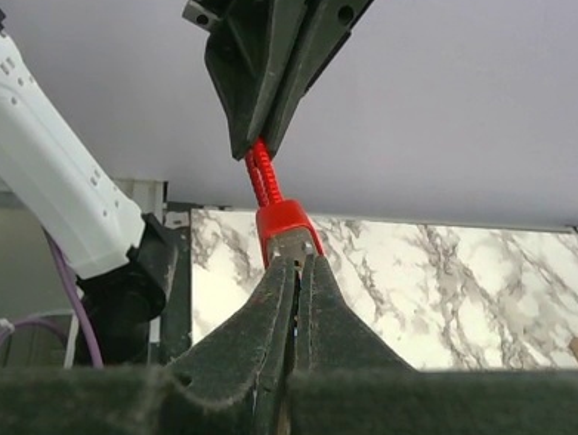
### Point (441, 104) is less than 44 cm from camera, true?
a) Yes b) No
b) No

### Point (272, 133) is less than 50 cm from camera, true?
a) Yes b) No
a) Yes

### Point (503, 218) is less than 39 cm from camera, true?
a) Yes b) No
b) No

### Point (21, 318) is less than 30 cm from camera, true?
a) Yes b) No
b) No

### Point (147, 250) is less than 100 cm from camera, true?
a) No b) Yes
b) Yes

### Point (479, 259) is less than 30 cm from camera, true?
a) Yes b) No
b) No

